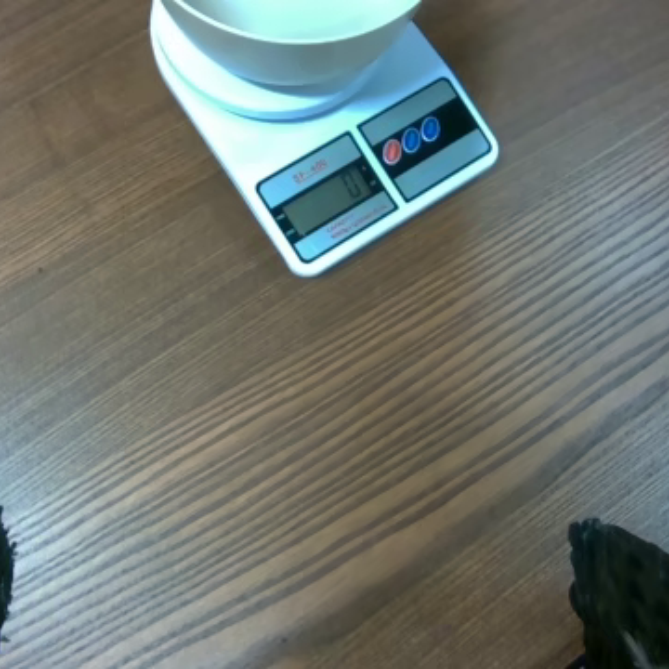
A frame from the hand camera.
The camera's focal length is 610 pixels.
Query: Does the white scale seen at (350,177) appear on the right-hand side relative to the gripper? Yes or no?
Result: yes
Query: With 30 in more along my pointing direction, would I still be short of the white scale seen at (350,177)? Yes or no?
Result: no
